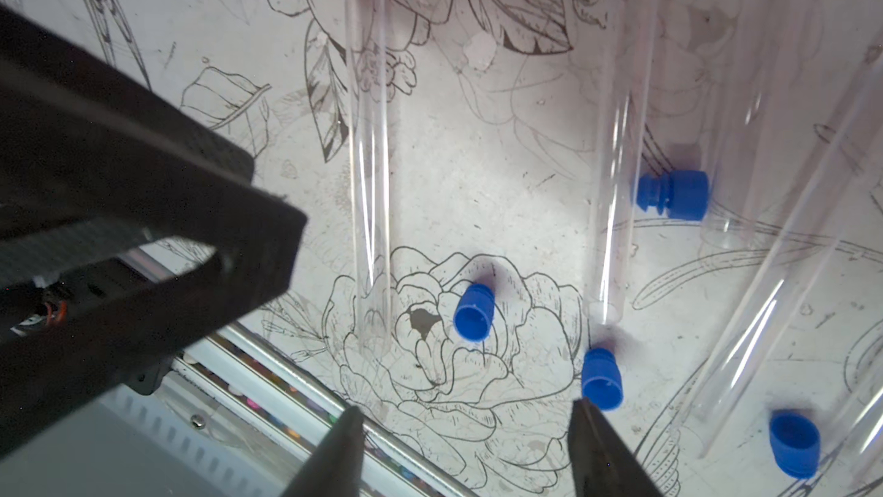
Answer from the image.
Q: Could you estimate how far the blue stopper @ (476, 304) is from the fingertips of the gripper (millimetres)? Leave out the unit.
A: 65
